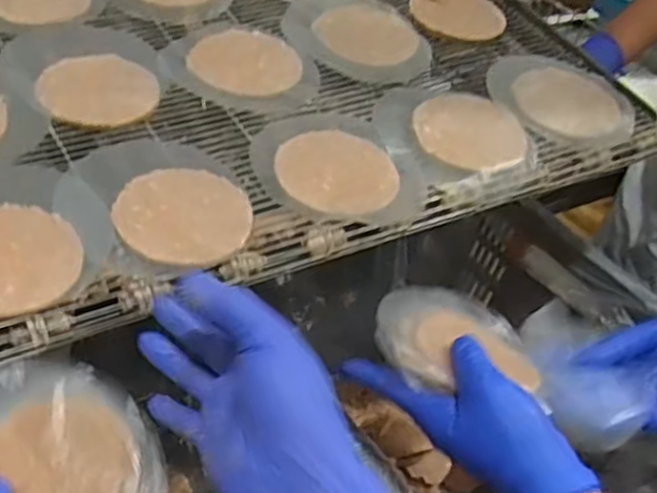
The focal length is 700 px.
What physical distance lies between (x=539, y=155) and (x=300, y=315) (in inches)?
14.33

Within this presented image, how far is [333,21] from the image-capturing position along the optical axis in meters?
0.64

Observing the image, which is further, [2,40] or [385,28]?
[385,28]

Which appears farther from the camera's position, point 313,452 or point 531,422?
point 531,422

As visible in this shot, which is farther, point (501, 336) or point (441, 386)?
point (501, 336)

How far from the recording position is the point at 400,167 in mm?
524

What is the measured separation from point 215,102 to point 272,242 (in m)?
0.14

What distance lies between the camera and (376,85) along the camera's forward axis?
596 millimetres

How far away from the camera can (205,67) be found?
56.5 centimetres

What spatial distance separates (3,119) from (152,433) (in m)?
0.25

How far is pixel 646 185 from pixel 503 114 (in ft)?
1.53

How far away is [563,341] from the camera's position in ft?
1.87

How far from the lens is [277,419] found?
28.5 centimetres

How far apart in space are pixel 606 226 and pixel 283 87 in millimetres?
637

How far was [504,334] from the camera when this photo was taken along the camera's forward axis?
0.51m

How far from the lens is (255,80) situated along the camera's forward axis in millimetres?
565

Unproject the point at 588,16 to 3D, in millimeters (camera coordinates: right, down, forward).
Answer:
(428, -373, 1368)

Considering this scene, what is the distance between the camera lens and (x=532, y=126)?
0.59 metres

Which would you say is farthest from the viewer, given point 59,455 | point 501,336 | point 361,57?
point 361,57

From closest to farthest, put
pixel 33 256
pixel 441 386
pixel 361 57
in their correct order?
pixel 33 256, pixel 441 386, pixel 361 57

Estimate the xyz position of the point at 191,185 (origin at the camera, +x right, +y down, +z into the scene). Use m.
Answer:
(-0.092, -0.038, 0.463)

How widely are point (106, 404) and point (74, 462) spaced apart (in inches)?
1.46

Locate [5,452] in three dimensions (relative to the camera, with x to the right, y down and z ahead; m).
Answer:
(-0.174, 0.109, 0.340)
